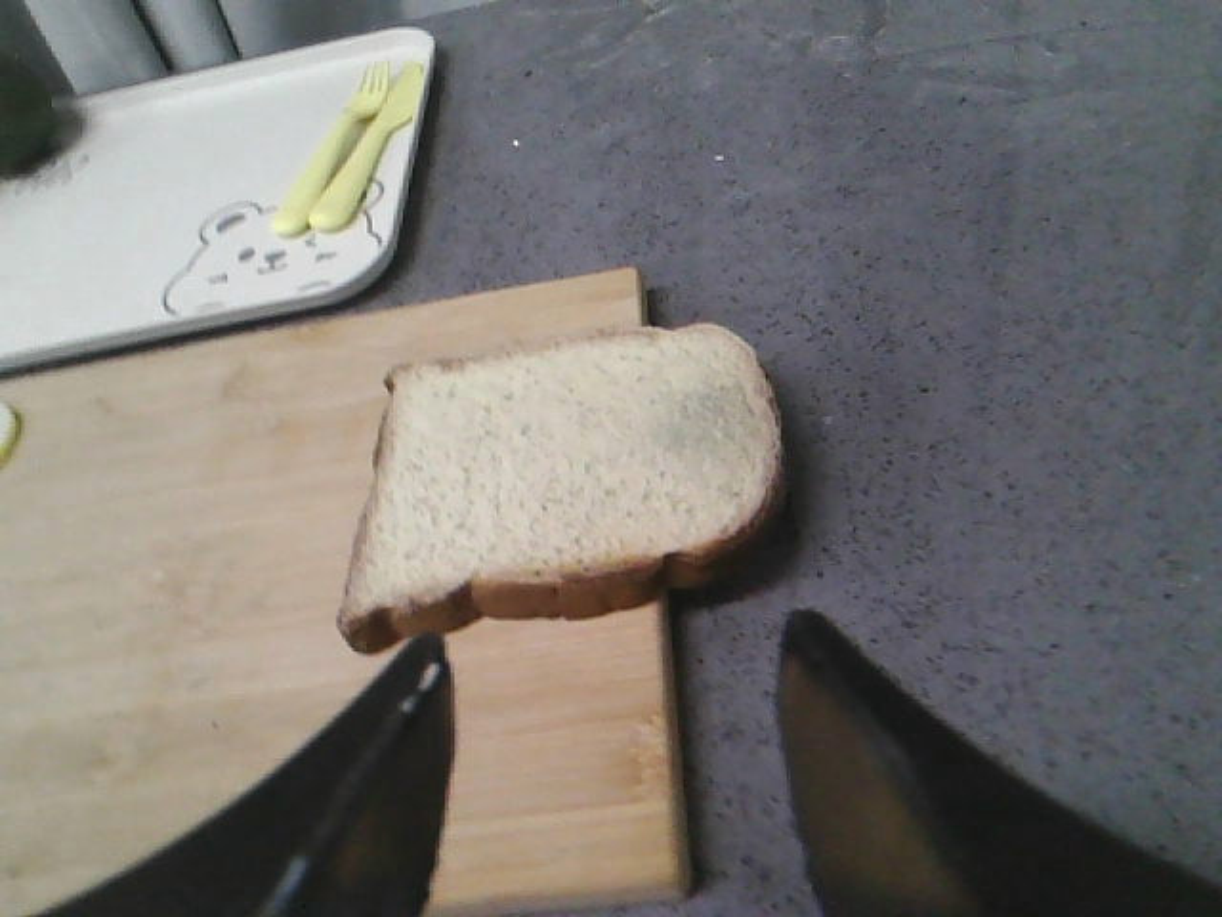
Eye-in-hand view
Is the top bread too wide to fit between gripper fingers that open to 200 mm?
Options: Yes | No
No

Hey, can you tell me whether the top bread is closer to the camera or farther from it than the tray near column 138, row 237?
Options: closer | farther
closer

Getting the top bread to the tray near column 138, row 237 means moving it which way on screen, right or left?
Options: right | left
left

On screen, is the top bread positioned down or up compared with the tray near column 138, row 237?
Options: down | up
down

